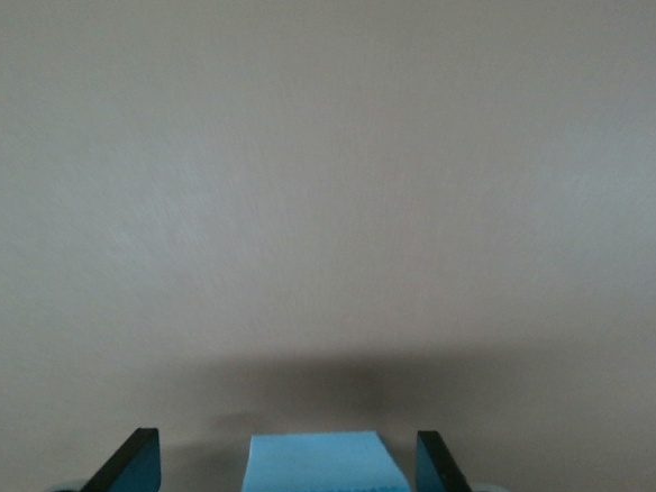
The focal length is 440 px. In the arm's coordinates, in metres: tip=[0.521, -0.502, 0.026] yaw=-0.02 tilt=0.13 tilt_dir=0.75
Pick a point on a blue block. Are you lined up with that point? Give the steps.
Blue block: pixel (329, 485)
Going straight down, the gripper lands at: (289, 439)
Gap right in the image: about 0.011 m
Gap up in the image: about -0.004 m
Image right, in the arm's axes = (cos(yaw), sin(yaw)) = (cos(-0.02), sin(-0.02)) = (1.000, -0.020)
Image up, in the arm's axes = (-sin(yaw), cos(yaw)) = (0.020, 1.000)
Move = gap right * image right + gap up * image up = 0.011 * (1.000, -0.020) + (-0.004) * (0.020, 1.000) = (0.011, -0.004) m
Target = tip + move = (0.521, -0.502) + (0.011, -0.004) = (0.532, -0.506) m
Distance to move = sqrt(0.011^2 + (-0.004)^2) = 0.012 m
Lined up (within 0.02 m)? 0.012 < 0.02, so yes
